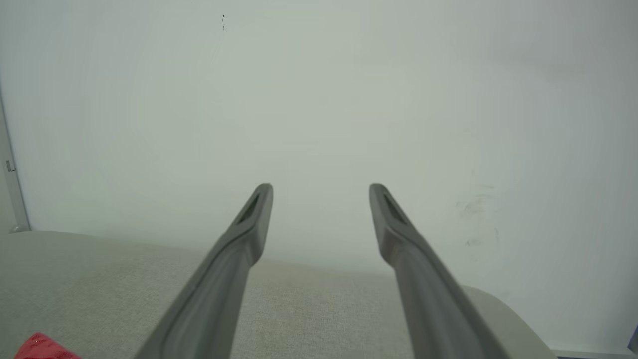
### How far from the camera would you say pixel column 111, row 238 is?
Approximately 29.6 in.

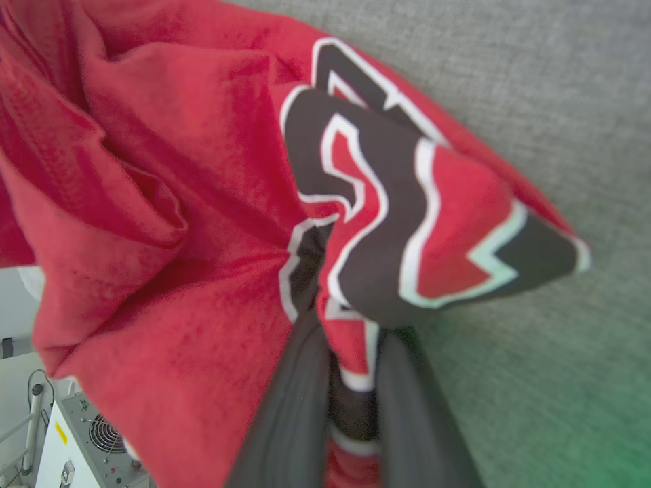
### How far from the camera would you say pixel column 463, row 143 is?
Approximately 2.5 in.

